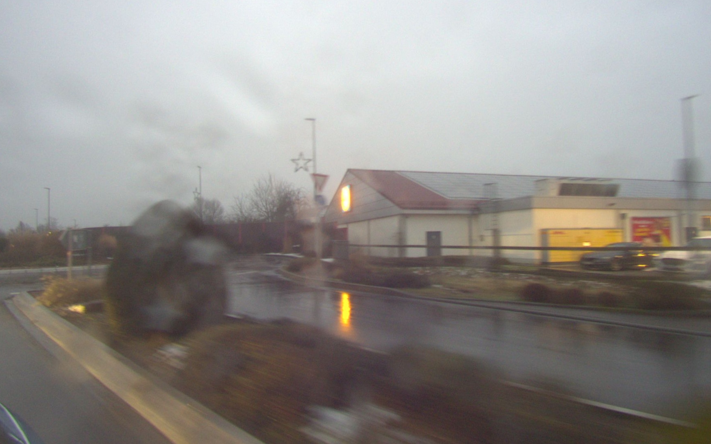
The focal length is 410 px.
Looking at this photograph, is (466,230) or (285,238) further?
(285,238)

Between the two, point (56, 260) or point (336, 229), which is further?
point (336, 229)

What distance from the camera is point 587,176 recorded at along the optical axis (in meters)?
27.4

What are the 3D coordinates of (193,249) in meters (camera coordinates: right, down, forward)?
(-2.24, 0.36, 5.55)

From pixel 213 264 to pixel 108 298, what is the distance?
460cm

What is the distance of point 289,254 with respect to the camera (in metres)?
31.6

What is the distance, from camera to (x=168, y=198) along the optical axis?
19.2 ft

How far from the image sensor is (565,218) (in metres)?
24.9

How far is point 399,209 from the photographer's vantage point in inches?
1087

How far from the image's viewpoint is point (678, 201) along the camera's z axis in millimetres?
27829

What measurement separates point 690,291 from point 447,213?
68.8 ft

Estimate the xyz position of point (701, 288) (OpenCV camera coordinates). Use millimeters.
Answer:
(6179, 1160, 7496)

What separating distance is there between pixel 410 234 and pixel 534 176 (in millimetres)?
8737

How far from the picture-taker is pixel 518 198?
1001 inches

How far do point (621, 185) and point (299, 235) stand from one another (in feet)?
77.4

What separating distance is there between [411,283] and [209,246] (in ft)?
21.8

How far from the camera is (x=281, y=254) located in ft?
104

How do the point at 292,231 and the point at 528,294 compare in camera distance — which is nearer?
the point at 528,294

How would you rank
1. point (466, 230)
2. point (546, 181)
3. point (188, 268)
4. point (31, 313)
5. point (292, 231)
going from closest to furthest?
1. point (188, 268)
2. point (31, 313)
3. point (546, 181)
4. point (466, 230)
5. point (292, 231)

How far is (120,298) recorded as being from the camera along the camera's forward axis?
8904mm

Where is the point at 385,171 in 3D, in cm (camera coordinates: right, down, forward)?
(296, -486, 4079)

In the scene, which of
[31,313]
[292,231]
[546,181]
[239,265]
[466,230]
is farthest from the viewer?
[292,231]

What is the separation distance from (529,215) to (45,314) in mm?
23728
